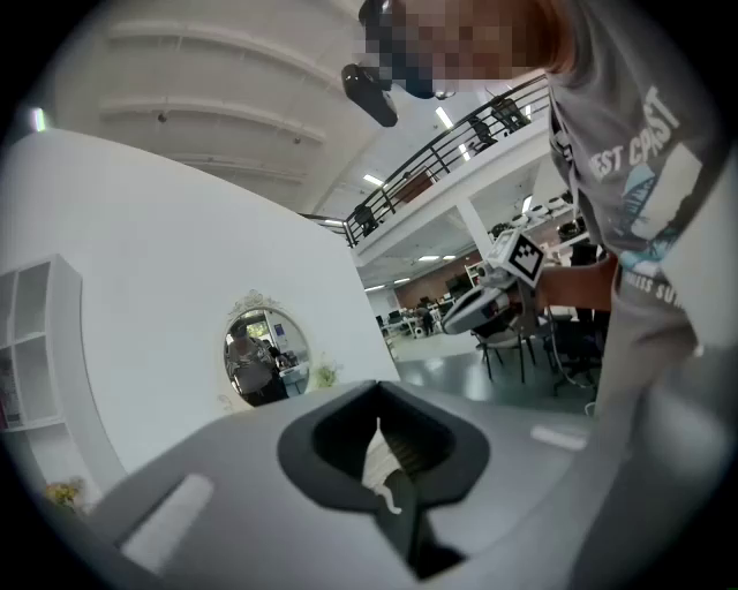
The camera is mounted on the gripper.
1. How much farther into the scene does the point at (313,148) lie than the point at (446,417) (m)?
2.99 meters
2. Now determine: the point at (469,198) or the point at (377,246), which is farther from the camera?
the point at (377,246)
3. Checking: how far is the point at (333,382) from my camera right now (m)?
0.93 meters
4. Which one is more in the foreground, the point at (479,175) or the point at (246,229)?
the point at (246,229)
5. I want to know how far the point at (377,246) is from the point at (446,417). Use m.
4.16 meters
